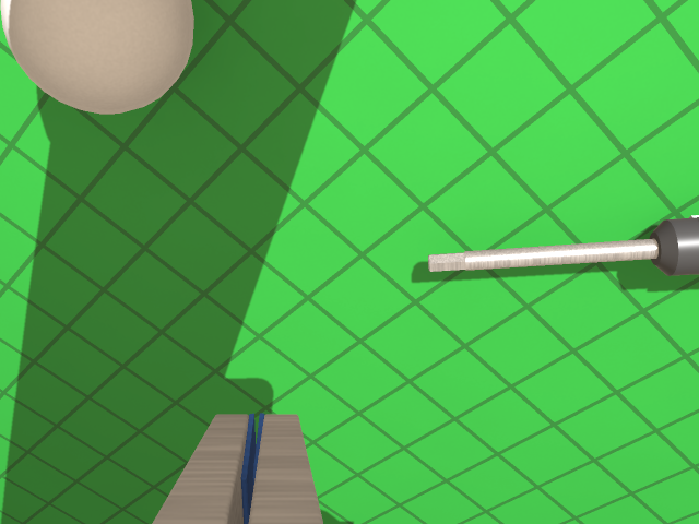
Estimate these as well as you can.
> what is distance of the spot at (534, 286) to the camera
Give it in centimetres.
19.2 centimetres
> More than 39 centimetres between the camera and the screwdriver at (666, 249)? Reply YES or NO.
NO
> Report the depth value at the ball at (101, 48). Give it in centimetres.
12.0 centimetres
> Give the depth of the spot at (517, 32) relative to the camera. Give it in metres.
0.152 metres
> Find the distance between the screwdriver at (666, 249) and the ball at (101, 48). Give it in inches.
5.6 inches
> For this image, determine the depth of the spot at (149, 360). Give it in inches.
8.6 inches
